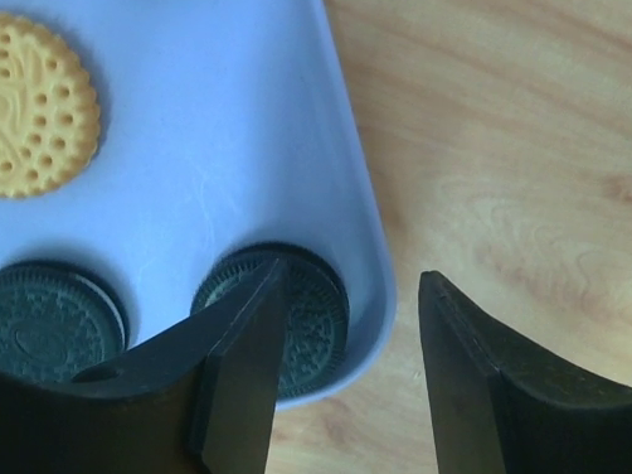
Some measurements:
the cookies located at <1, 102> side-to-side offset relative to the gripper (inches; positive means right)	-3.5
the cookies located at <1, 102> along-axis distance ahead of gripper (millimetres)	26
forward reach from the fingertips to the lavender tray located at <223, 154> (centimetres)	2.8
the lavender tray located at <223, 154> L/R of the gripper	left
